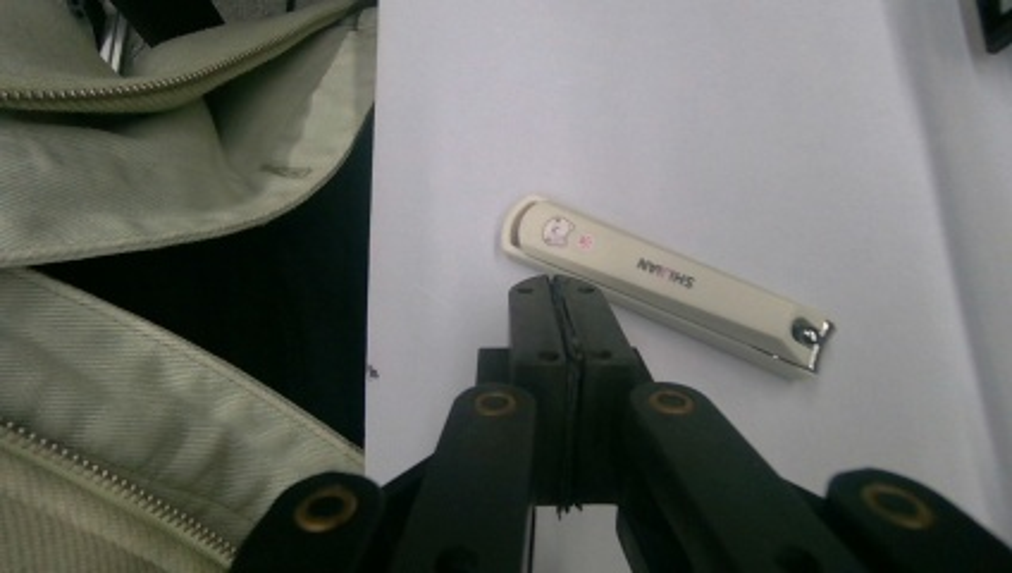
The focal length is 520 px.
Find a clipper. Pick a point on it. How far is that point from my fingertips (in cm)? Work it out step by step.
Where the fingertips would meet: pixel (546, 316), depth ≈ 11.2 cm
Clipper: pixel (669, 287), depth ≈ 10.3 cm
Forward = object depth − fingertip depth = 10.3 − 11.2 = -0.9 cm
Right of the fingertips ≈ 2.4 cm
Down from the fingertips ≈ -0.6 cm
Total distance = √(forward² + right² + down²) = √((-0.9)² + 2.4² + (-0.6)²) = 2.6 cm
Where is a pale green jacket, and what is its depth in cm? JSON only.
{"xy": [153, 144], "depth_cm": 18.0}
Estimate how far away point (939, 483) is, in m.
0.101
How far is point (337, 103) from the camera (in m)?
0.229
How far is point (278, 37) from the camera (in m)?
0.224
